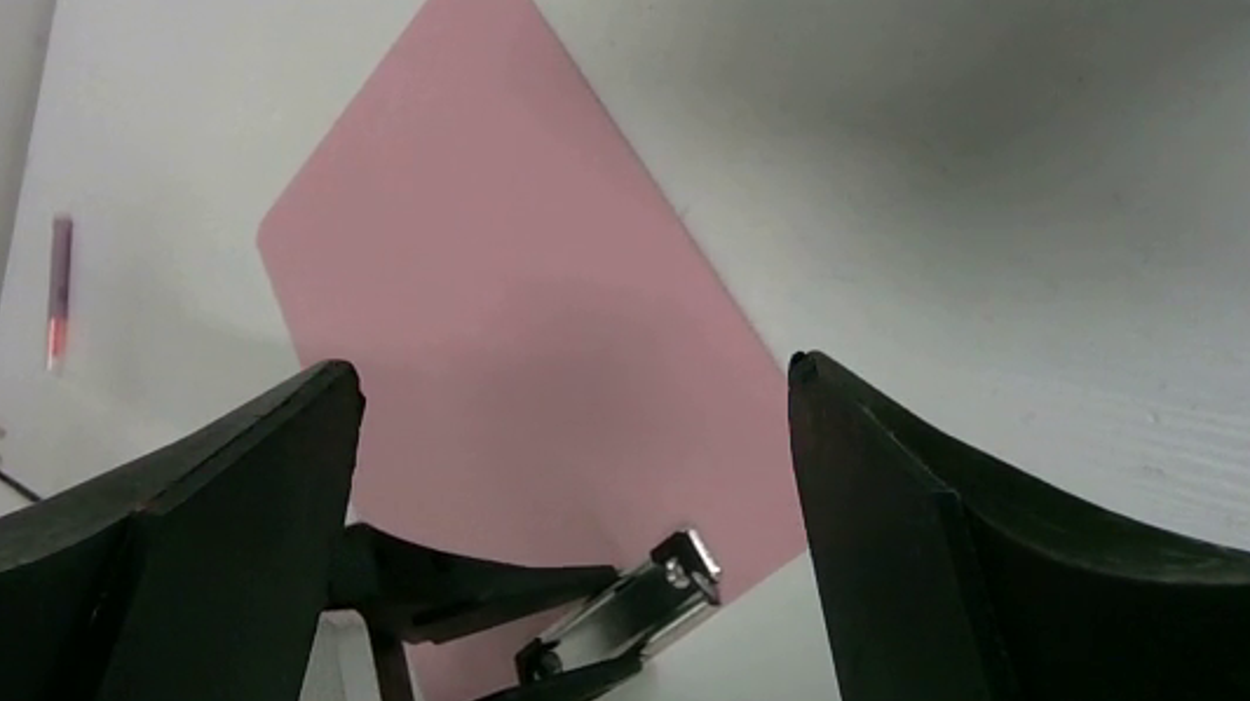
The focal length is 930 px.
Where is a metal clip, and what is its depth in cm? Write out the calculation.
Pixel: (664, 599)
Opposite edges: (599, 593), (649, 658)
Apparent size = sqrt((649 - 599)^2 + (658 - 593)^2) = 82 px
Physical size: about 2.8 cm
Depth = focal length * physical size / apparent size = 930 * 2.8 / 82 = 31.8 cm
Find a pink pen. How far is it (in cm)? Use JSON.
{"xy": [62, 223], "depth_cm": 68.4}
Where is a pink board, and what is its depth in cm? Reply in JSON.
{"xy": [578, 399], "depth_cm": 36.4}
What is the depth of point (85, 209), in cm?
66.8
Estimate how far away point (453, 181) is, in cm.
42.6
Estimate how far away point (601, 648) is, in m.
0.333
